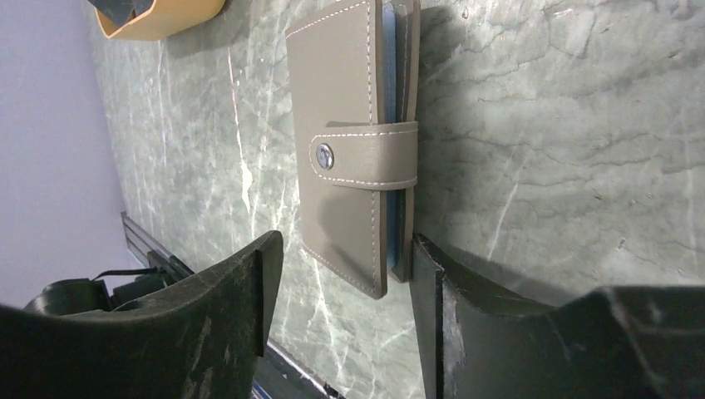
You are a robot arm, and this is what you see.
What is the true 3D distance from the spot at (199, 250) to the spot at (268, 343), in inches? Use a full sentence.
A string stretched from the spot at (199, 250) to the spot at (268, 343) would measure 5.7 in.
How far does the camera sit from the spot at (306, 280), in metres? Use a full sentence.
Looking through the camera, the spot at (306, 280) is about 0.228 m away.
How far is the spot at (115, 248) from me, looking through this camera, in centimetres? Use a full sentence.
In camera coordinates, the spot at (115, 248) has a depth of 66.6 cm.
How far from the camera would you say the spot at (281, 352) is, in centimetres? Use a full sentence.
The spot at (281, 352) lies at roughly 28.0 cm from the camera.
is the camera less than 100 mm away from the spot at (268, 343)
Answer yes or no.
No.
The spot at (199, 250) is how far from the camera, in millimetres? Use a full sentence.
The depth of the spot at (199, 250) is 381 mm.
